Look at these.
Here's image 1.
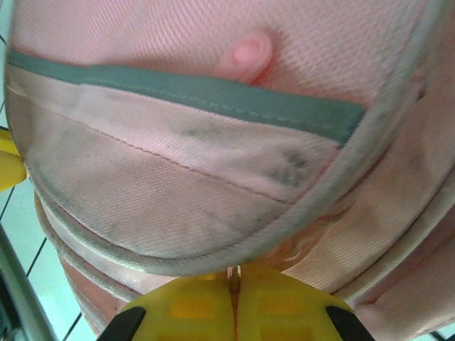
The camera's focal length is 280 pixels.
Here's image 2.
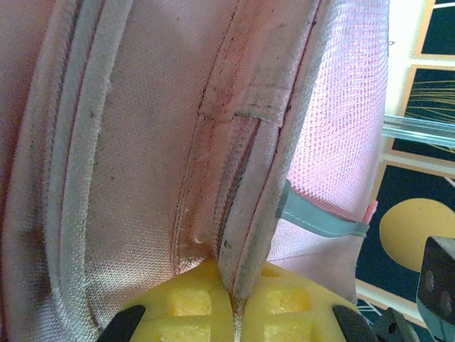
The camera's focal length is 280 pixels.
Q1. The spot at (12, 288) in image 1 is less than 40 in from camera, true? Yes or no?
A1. yes

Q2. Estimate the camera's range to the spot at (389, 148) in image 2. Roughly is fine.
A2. Approximately 30 in.

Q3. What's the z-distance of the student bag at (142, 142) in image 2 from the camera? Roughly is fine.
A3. I'd estimate 4 in.

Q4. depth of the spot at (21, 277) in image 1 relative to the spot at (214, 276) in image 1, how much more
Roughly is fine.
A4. The spot at (21, 277) in image 1 is 11 in farther back.

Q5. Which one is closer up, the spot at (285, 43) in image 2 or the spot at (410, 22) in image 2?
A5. The spot at (285, 43) in image 2, by the look of it.

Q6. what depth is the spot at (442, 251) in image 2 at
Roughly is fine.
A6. 5 in from the camera.

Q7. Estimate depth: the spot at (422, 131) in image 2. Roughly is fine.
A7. Roughly 28 in.

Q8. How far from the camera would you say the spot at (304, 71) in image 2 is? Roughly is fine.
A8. Close to 3 in.

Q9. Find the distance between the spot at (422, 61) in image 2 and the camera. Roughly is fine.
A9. I'd estimate 20 in.

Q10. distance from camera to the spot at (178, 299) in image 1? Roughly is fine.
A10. 3 in.

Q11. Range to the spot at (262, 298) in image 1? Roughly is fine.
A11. Its depth is about 3 in.

